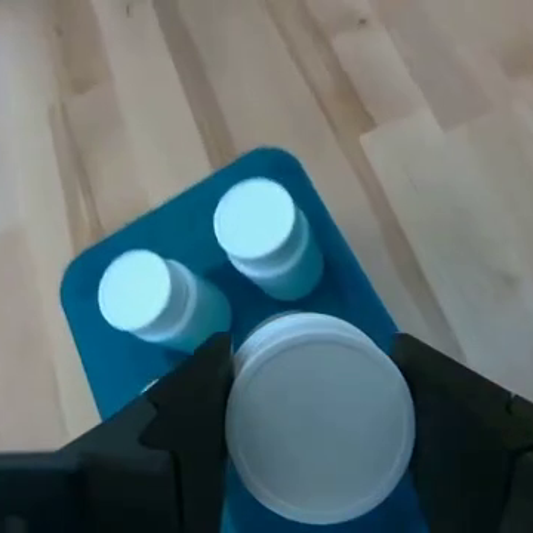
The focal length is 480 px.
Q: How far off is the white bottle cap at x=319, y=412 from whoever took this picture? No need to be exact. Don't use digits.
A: three inches
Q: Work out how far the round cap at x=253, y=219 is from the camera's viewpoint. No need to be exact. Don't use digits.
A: eight inches
